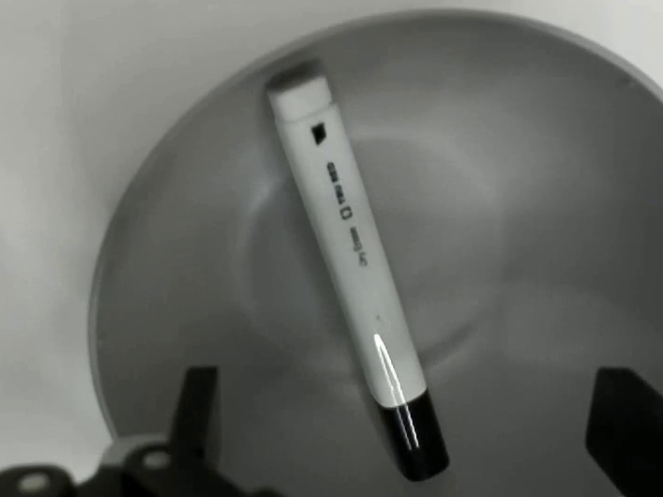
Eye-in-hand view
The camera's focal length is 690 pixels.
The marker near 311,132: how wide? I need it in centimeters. Around 1.6 cm across.
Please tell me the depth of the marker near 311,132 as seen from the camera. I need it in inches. Close to 6.5 in.
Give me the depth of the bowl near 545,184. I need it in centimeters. The camera is 21.4 cm from the bowl near 545,184.
